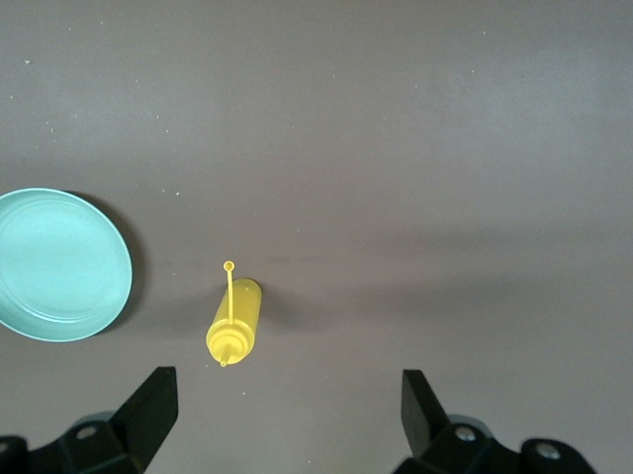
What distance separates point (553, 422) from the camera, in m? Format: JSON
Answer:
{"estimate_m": 0.581}
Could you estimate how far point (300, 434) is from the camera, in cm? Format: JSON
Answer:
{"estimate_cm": 56.5}
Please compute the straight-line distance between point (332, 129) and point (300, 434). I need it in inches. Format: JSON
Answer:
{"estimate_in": 17.3}
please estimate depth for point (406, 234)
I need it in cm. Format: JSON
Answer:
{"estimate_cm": 50.7}
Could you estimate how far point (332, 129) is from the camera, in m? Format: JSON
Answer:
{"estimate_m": 0.476}
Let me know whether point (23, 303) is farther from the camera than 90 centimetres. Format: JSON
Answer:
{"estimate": false}
